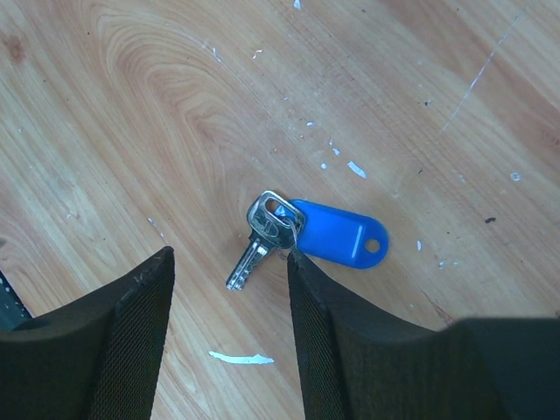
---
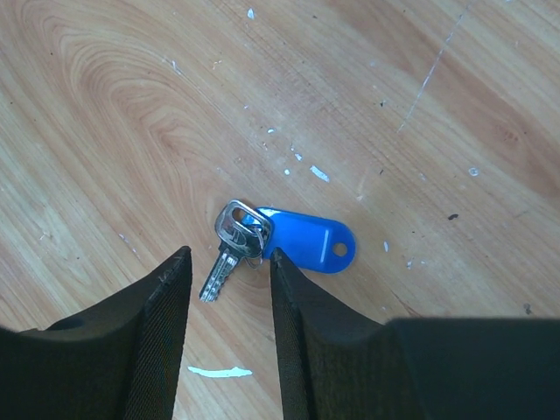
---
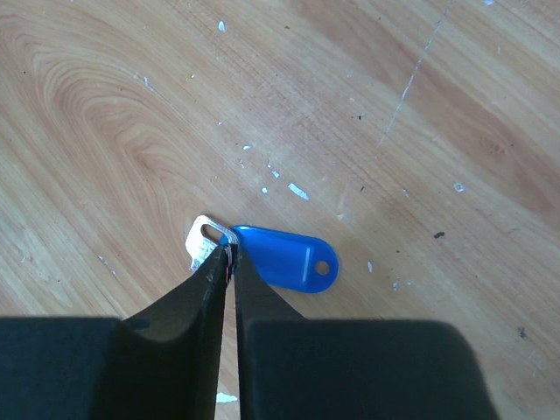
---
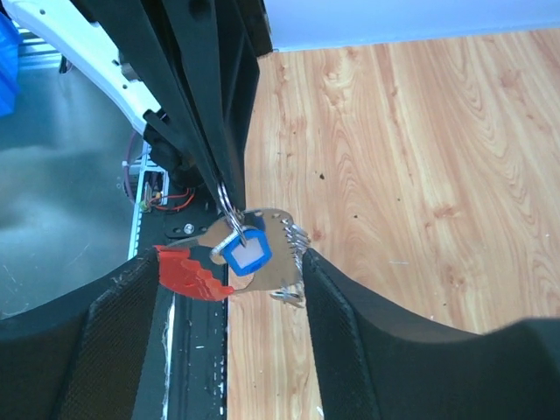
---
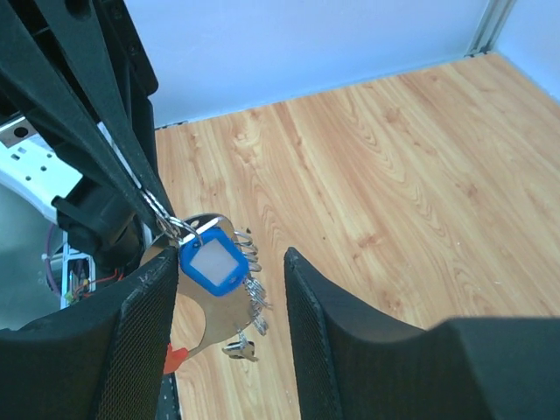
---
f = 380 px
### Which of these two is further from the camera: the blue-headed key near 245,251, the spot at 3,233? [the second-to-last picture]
spot at 3,233

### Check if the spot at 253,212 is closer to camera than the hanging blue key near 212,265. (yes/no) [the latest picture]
no

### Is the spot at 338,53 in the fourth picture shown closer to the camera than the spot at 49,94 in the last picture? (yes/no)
no

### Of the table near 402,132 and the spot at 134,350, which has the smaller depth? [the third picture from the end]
spot at 134,350

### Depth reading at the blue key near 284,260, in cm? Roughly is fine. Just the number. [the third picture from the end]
15

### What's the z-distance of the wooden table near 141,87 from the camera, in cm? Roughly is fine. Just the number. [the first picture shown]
18

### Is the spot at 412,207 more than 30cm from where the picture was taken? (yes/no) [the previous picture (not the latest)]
yes

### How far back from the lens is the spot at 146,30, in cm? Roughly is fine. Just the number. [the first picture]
17

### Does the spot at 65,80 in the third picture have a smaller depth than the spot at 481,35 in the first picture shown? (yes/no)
no

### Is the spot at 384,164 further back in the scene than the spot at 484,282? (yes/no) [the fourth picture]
yes

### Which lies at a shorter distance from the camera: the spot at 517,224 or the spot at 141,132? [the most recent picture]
spot at 141,132

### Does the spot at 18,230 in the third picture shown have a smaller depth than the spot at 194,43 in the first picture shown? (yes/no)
no

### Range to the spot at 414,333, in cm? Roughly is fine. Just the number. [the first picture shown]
7

